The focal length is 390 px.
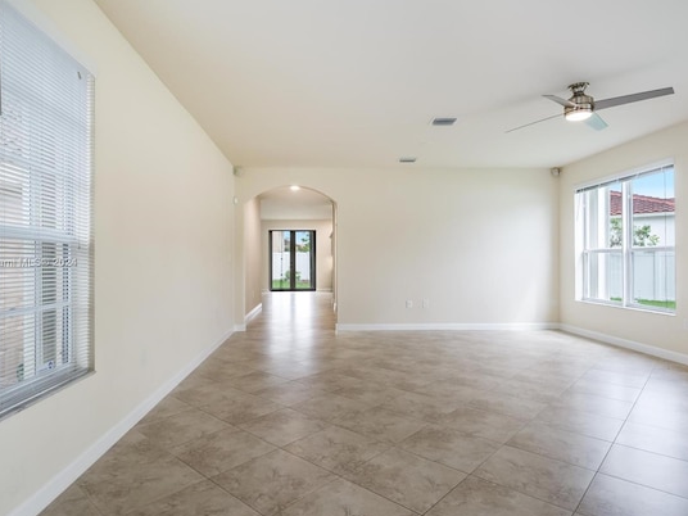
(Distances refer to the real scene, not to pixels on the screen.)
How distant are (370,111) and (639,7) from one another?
221 cm

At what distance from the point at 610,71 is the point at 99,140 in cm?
386

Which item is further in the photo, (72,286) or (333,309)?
(333,309)

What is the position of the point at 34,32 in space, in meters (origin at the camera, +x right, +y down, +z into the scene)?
(-1.47, -1.07, 1.77)

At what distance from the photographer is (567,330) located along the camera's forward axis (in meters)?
6.67

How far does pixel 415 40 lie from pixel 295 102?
141 centimetres

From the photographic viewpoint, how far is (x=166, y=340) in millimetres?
3343

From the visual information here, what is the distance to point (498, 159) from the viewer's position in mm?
6229

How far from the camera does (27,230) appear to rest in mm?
1754

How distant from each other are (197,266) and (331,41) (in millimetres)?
2732

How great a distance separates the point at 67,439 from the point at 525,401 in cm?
334

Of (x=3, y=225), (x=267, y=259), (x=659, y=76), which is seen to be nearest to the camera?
(x=3, y=225)

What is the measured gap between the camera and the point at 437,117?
430 centimetres

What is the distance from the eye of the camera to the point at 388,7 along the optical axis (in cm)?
242

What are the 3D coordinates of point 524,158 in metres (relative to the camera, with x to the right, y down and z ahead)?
(2.77, -1.53, 6.16)

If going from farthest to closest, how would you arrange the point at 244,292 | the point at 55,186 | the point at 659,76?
the point at 244,292
the point at 659,76
the point at 55,186

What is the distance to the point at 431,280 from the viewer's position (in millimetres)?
6756

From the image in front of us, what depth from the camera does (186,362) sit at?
391 cm

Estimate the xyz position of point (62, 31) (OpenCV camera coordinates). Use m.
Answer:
(-1.47, -1.18, 1.95)

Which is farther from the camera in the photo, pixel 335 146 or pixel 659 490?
pixel 335 146

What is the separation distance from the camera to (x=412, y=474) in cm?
218

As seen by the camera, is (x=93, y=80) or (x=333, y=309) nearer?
(x=93, y=80)

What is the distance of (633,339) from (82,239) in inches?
252
